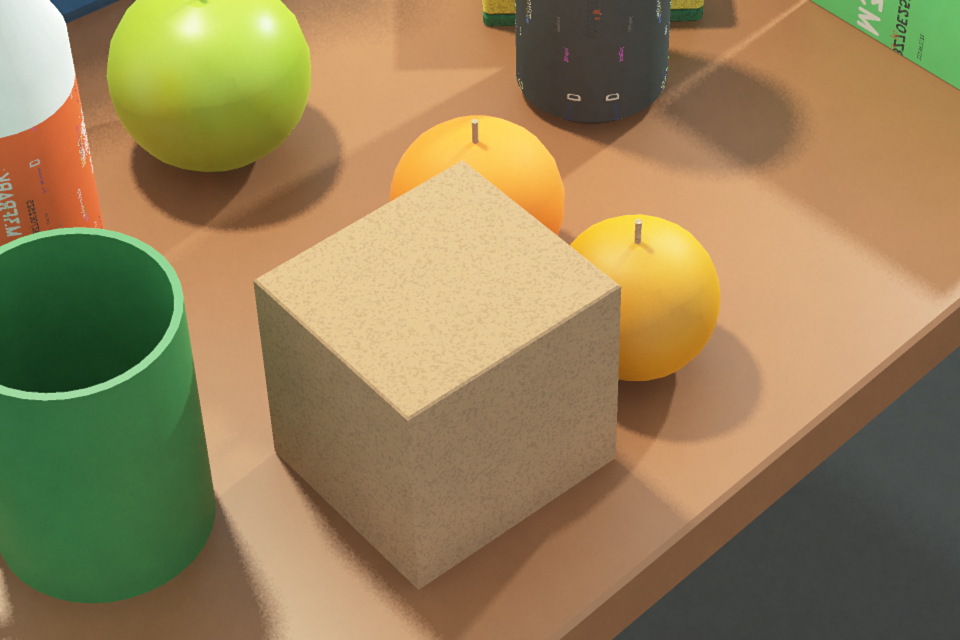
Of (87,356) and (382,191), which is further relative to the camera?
(382,191)

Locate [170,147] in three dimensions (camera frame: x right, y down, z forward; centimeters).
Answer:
(-12.2, -6.8, 93.5)

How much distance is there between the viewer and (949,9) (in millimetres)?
977

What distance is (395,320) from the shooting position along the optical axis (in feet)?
2.58

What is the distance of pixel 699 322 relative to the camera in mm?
857

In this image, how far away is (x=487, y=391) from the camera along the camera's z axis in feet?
2.55

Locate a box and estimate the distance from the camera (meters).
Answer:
(441, 369), 0.771 meters

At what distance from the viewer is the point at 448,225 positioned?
0.82 metres

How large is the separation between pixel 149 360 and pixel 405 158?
0.18m

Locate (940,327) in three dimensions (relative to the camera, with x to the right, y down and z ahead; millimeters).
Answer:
(177, 3, 910)

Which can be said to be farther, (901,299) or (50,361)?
(901,299)

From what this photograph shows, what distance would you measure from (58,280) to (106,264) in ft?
0.06

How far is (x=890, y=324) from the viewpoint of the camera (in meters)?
0.91

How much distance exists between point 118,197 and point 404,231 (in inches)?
7.51

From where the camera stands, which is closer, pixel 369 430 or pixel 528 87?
pixel 369 430

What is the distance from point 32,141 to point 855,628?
1163mm

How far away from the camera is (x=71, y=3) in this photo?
1.04m

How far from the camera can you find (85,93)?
1008mm
